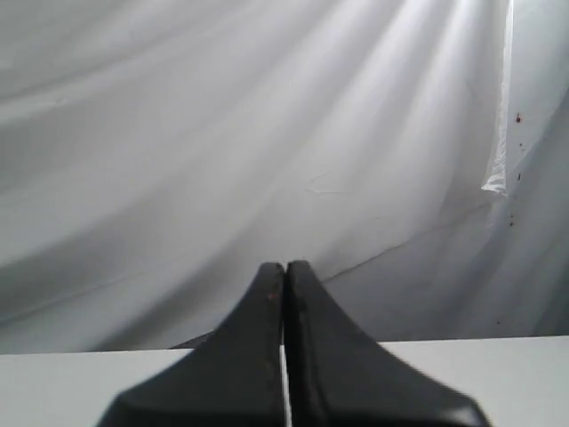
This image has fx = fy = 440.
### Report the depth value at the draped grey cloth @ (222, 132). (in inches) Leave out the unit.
35.7

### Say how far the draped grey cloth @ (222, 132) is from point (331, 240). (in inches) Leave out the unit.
13.6

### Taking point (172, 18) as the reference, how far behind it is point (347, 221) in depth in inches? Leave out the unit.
6.1

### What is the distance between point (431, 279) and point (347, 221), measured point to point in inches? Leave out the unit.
10.6

